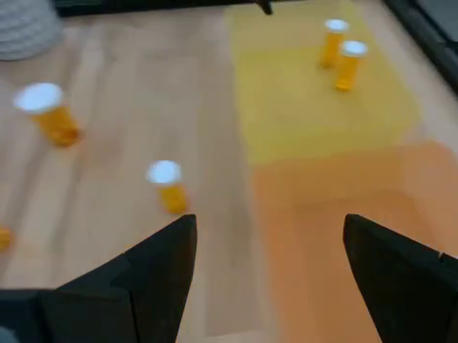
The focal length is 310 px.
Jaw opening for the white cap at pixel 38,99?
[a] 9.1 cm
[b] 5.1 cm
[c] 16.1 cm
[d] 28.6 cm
[b] 5.1 cm
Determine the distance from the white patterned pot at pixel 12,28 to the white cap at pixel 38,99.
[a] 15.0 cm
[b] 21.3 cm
[b] 21.3 cm
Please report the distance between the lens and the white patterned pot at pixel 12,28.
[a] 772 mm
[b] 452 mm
[b] 452 mm
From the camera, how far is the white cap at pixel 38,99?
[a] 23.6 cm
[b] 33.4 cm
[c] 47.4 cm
[b] 33.4 cm
